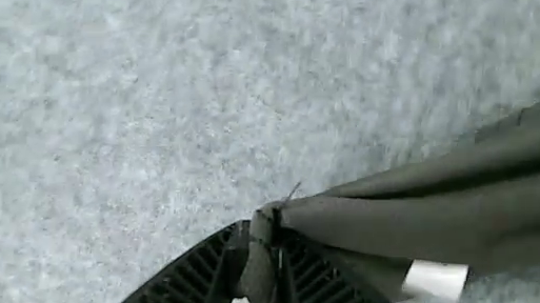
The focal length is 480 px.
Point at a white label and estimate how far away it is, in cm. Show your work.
Position in the image: (437, 281)
Edges: (407, 273), (463, 286)
Apparent size = sqrt((463 - 407)**2 + (286 - 273)**2) = 57 px
True size ~ 1.8 cm
Depth = focal length * true size / apparent size = 480 * 1.8 / 57 = 15.2 cm
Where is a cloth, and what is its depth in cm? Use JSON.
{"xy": [479, 206], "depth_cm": 13.9}
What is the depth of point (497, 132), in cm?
15.0
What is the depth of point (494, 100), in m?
0.150
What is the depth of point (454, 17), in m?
0.149
